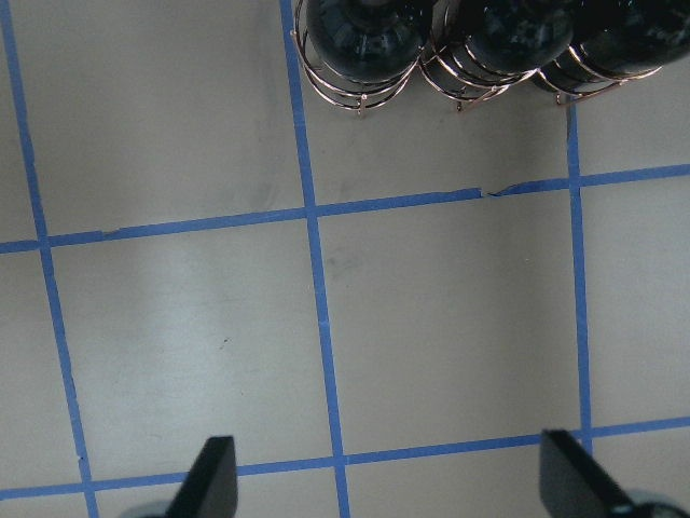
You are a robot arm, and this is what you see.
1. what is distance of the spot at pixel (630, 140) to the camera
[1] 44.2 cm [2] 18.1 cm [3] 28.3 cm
[1]
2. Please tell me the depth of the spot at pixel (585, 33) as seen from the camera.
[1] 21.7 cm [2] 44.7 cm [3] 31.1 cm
[3]
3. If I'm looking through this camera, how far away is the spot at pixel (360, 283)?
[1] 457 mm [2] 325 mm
[1]
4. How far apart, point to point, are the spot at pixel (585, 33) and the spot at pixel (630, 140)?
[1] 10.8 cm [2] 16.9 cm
[2]
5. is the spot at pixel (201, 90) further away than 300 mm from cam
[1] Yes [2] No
[1]
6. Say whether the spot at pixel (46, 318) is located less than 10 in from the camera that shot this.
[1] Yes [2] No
[2]
